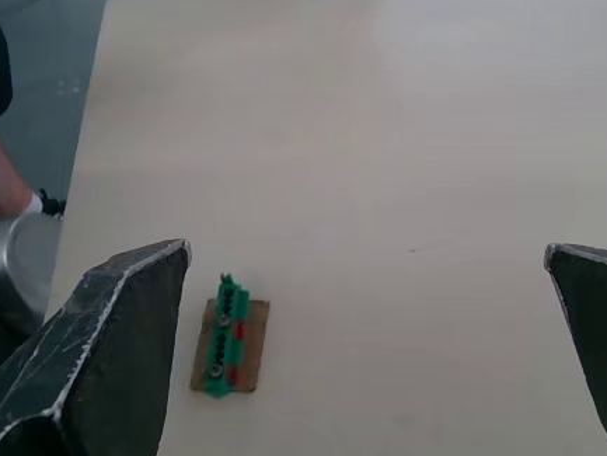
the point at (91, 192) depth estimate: 11.0 in
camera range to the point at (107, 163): 11.5 in
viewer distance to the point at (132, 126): 12.2 in
